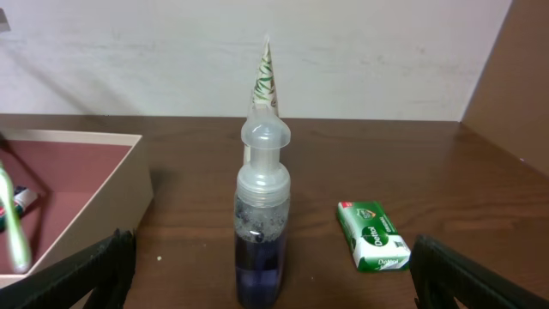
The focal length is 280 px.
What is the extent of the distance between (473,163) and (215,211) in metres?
0.47

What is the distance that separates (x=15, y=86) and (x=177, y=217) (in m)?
0.47

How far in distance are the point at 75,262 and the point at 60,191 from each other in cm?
37.2

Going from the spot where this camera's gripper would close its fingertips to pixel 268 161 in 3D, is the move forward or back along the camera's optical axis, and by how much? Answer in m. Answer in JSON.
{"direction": "forward", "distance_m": 0.086}

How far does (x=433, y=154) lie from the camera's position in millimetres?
528

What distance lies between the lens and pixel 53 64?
1.702 feet

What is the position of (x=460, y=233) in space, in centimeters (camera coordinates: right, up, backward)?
(23.8, -10.1, -34.8)

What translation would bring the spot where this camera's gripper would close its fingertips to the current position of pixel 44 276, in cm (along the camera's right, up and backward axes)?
(-5.2, 0.7, 3.2)

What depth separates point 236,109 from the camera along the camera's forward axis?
0.61 m

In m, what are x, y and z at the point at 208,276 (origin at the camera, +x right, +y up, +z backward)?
(-0.062, -0.122, -0.273)

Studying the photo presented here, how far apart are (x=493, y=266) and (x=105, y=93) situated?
0.68m

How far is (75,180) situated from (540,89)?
30.35 inches

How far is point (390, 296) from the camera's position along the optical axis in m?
0.27

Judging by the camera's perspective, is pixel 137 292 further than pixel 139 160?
No

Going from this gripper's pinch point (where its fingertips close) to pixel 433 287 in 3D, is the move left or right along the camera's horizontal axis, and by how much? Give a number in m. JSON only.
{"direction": "right", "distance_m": 0.049}

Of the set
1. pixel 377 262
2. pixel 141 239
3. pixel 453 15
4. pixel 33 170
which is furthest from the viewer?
pixel 453 15

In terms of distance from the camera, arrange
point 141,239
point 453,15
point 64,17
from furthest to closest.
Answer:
1. point 453,15
2. point 64,17
3. point 141,239

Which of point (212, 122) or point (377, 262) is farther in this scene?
point (212, 122)

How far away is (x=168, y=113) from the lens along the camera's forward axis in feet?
1.95

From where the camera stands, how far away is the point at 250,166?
7.49 inches

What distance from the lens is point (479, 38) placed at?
0.58m

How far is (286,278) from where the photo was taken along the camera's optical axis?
0.28 m

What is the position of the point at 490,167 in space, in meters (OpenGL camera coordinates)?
(0.393, -0.026, -0.497)

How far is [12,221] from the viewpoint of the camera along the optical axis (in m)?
0.28

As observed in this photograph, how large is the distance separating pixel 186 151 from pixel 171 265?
0.760ft

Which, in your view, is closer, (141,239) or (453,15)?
(141,239)

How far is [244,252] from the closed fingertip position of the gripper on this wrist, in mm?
125
